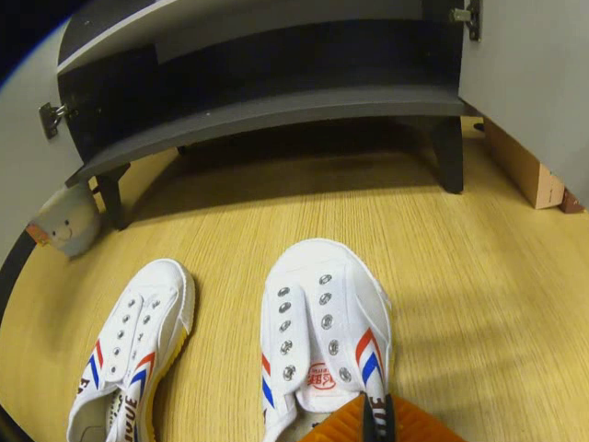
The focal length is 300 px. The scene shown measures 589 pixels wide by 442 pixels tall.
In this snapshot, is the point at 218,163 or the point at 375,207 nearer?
the point at 375,207

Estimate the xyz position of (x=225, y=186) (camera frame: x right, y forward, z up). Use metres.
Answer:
(-0.098, 0.404, 0.055)

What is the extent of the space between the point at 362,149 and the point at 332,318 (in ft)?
1.053

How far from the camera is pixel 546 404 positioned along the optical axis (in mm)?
105

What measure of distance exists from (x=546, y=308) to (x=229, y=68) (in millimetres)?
635

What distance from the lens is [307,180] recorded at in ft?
1.216

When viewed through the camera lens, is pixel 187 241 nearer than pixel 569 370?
No

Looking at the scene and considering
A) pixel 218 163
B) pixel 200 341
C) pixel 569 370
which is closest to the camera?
pixel 569 370

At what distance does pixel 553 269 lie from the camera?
0.618ft

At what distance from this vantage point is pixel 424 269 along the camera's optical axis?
22.8 centimetres

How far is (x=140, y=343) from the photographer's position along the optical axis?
0.625 ft

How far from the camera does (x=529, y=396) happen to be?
0.116 metres

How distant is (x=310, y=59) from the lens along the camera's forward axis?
480mm

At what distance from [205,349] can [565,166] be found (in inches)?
11.15

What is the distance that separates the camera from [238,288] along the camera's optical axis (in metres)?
0.258

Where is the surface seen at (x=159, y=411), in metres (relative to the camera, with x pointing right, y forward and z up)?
(-0.126, 0.177, -0.161)

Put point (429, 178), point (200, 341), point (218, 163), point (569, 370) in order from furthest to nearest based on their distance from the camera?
point (218, 163) → point (429, 178) → point (200, 341) → point (569, 370)

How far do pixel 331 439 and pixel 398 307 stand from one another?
0.143 m

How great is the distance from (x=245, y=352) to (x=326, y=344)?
0.309ft

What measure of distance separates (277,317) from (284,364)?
3.2 centimetres

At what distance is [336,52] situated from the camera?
0.467m

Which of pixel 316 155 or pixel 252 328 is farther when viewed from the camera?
pixel 316 155

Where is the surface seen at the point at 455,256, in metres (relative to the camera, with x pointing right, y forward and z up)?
(0.140, 0.230, -0.033)
